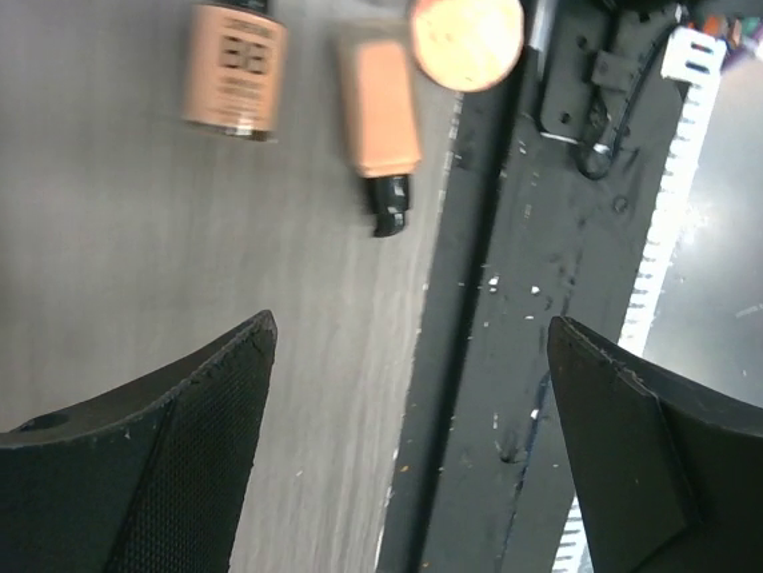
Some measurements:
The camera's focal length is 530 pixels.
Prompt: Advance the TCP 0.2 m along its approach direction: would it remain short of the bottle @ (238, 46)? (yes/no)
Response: No.

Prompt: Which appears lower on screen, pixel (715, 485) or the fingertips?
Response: Pixel (715, 485) is lower in the frame.

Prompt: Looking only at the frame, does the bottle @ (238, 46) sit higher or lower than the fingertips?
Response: In the frame, the bottle @ (238, 46) appears higher than the fingertips.

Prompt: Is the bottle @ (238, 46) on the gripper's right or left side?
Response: For the bottle @ (238, 46), it's left.

